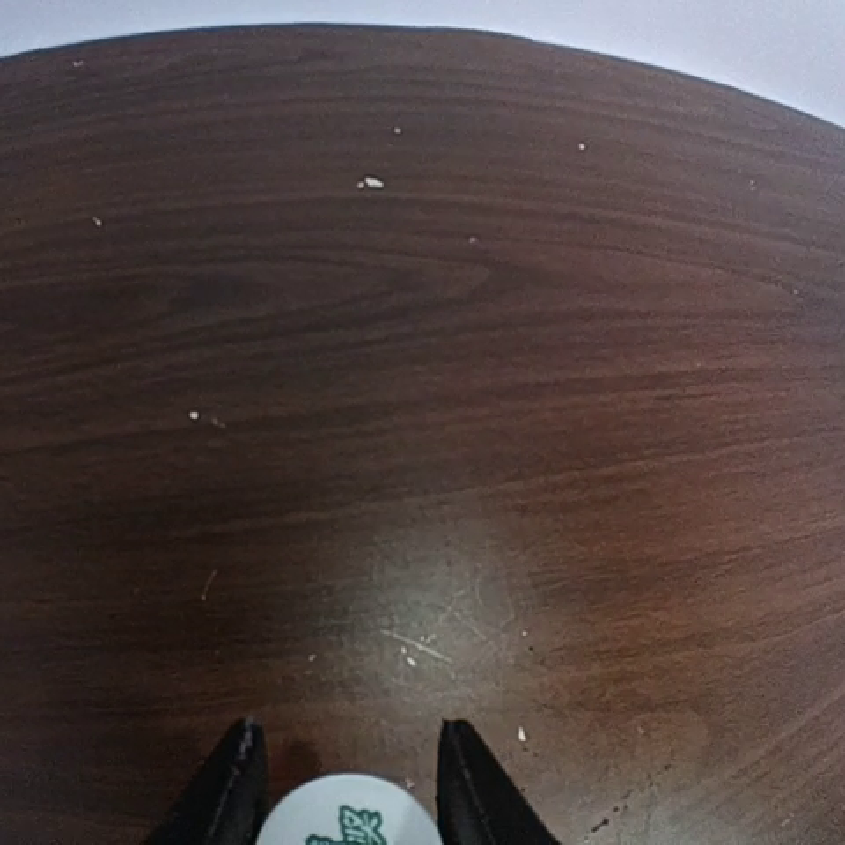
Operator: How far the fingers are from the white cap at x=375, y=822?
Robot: 0.6 in away.
